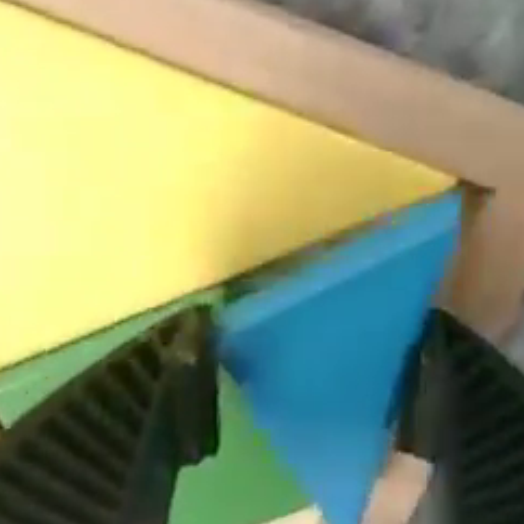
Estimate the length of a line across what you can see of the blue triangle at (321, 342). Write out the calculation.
True size ≈ 2.4 cm
Endpoints: (220, 309), (405, 370)
Size in the image = √((405 − 220)² + (370 − 309)²) = 195 px
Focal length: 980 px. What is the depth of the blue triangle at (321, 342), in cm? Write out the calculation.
Distance from the camera = focal length × true size ÷ size in the image = 980 × 2.4 ÷ 195 = 12.1 cm
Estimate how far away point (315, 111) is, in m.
0.121
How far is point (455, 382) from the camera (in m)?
0.111
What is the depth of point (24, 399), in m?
0.129
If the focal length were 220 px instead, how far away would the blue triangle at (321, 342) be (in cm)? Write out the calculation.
Distance from the camera = focal length × true size ÷ size in the image = 220 × 2.4 ÷ 195 = 2.7 cm
